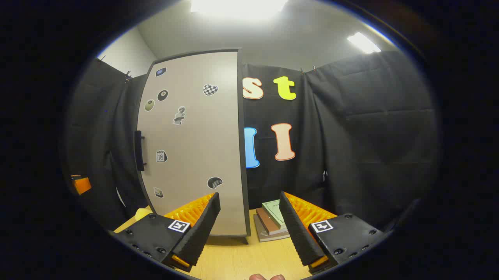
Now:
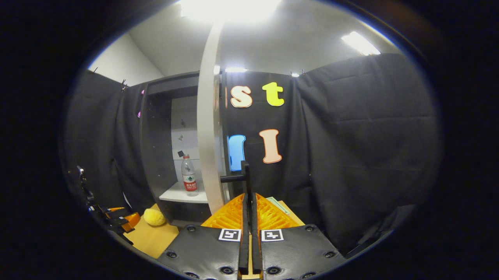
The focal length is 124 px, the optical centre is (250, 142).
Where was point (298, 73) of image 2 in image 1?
[308, 69]
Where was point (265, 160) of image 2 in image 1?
[277, 157]
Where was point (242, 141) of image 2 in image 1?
[253, 135]
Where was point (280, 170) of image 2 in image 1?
[292, 168]
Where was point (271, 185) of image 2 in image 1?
[283, 185]
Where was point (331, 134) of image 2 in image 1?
[346, 128]
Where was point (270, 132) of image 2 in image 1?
[282, 126]
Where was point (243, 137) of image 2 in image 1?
[254, 131]
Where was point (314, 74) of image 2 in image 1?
[325, 70]
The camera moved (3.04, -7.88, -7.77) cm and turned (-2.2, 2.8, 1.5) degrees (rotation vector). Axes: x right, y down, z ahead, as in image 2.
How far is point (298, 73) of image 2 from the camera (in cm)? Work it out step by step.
Match in image 1: (308, 69)
Lens distortion: too large to triangulate
Depth ~ 102.2 cm
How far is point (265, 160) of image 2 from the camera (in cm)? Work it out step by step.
Match in image 1: (277, 157)
Lens distortion: small
With the camera's turn undone = (277, 157) rotated by (2.2, -2.8, -1.5) degrees = (271, 151)
Shift in y = 151 - 160 = -9 px, too small to triangulate
Depth ~ 91.5 cm
